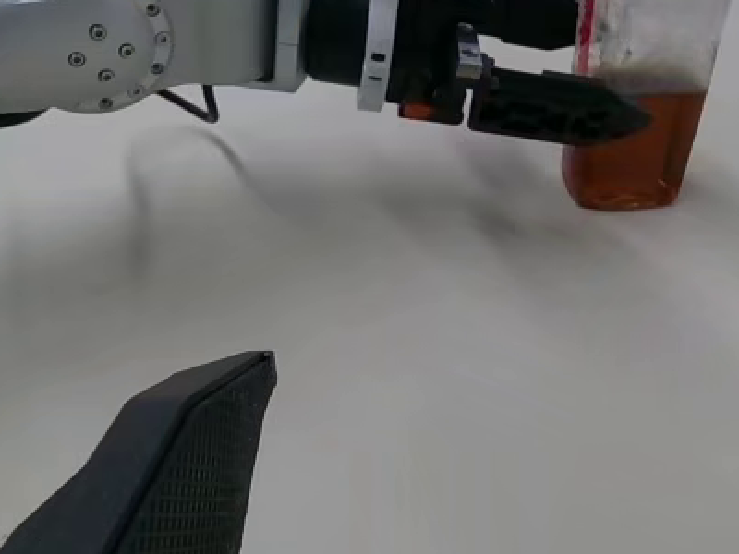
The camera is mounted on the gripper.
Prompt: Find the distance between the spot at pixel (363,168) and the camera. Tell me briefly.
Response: In camera coordinates, the spot at pixel (363,168) has a depth of 393 mm.

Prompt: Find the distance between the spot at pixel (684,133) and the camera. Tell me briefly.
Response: In camera coordinates, the spot at pixel (684,133) has a depth of 327 mm.

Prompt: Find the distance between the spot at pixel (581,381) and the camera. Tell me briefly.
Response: In camera coordinates, the spot at pixel (581,381) has a depth of 262 mm.

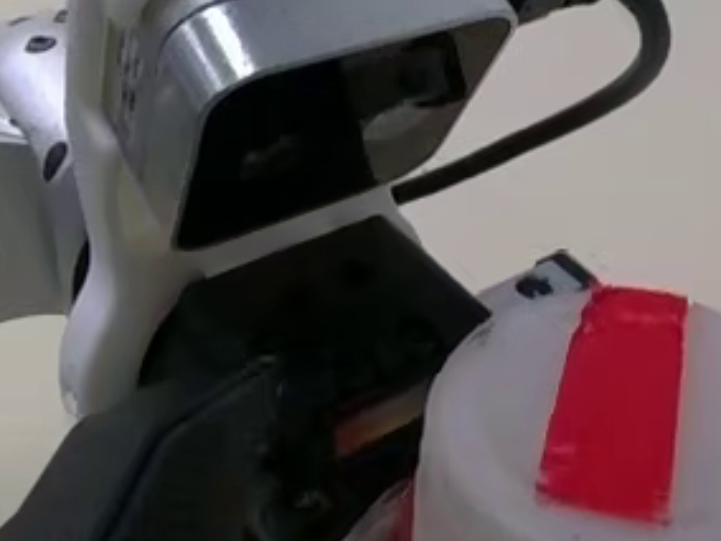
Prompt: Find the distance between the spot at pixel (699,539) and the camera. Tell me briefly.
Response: In camera coordinates, the spot at pixel (699,539) has a depth of 92 mm.

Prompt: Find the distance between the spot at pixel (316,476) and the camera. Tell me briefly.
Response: In camera coordinates, the spot at pixel (316,476) has a depth of 149 mm.

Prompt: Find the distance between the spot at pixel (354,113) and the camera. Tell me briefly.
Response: In camera coordinates, the spot at pixel (354,113) has a depth of 132 mm.

